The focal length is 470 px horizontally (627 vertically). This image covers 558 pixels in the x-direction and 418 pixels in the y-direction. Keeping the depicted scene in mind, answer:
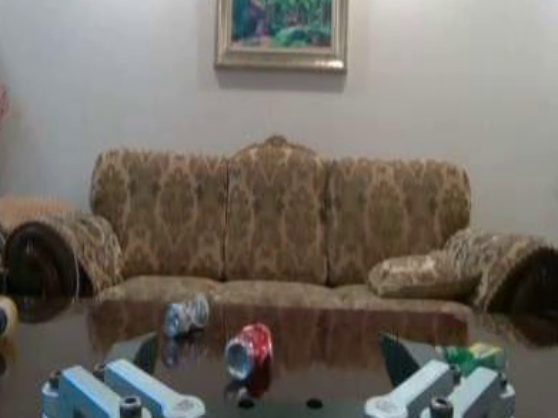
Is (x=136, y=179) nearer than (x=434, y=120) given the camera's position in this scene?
Yes

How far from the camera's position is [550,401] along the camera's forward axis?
0.818 meters

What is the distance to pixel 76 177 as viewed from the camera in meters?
2.736

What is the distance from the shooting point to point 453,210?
8.160 ft

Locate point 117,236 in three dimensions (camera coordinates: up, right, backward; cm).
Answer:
(-10.4, -85.4, -239.4)

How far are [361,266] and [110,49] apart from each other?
176.7 centimetres

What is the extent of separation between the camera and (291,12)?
279.5 centimetres

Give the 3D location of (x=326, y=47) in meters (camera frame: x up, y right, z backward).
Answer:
(0.737, 0.280, -2.808)

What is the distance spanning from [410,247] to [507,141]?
91.5cm

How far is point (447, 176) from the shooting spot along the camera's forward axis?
99.11 inches

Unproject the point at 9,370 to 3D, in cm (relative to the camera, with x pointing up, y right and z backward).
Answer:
(-21.8, -48.8, -80.5)

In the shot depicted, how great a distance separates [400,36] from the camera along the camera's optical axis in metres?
2.823

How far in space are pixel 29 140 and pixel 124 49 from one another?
0.723 m

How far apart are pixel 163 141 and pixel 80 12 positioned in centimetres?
79.0

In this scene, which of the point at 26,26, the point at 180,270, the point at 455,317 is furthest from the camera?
the point at 26,26

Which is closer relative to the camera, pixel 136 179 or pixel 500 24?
pixel 136 179

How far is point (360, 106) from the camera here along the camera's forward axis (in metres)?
2.820

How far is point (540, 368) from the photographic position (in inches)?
39.62

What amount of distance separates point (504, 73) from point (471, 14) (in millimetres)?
328

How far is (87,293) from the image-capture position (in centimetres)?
186.9

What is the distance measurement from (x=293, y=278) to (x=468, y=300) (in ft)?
2.738

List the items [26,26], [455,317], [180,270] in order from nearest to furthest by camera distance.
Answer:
[455,317] < [180,270] < [26,26]

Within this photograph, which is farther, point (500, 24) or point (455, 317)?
point (500, 24)
